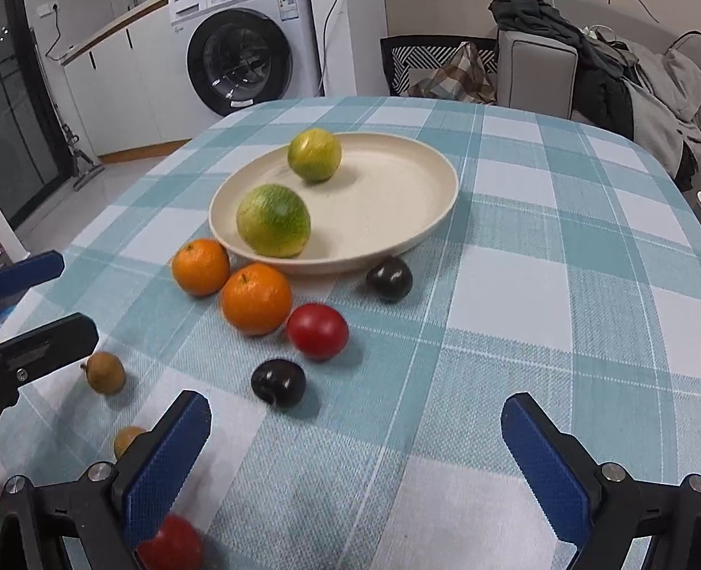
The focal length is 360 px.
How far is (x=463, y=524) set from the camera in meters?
0.12

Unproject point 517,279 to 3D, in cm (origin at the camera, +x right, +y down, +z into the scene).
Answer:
(10.8, -0.4, 21.2)

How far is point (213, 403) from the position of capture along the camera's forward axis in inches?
6.89

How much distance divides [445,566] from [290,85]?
137.9 centimetres

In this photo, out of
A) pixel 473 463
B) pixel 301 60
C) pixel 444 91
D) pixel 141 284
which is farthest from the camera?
pixel 444 91

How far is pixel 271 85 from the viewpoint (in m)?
1.13

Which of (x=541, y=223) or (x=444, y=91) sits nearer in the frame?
(x=541, y=223)

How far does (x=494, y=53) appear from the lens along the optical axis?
1.25 metres

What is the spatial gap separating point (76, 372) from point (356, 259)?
0.718 ft

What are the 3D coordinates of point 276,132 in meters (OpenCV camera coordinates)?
(-0.101, -0.209, 0.444)

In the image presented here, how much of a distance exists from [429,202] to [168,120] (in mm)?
1787

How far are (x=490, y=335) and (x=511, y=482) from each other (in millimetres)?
83

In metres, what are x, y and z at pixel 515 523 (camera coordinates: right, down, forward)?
(0.071, 0.102, 0.114)

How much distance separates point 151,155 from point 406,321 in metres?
2.11

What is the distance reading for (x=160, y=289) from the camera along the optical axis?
0.24 meters

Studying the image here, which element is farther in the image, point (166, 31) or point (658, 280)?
point (166, 31)

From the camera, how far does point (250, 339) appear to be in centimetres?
20.3

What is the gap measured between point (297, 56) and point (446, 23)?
75.3 cm

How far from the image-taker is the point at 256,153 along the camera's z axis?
0.40 metres

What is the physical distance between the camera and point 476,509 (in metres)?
0.12

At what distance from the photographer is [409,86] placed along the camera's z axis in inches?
59.00

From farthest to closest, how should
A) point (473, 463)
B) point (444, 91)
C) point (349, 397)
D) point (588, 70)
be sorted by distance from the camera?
point (444, 91)
point (588, 70)
point (349, 397)
point (473, 463)
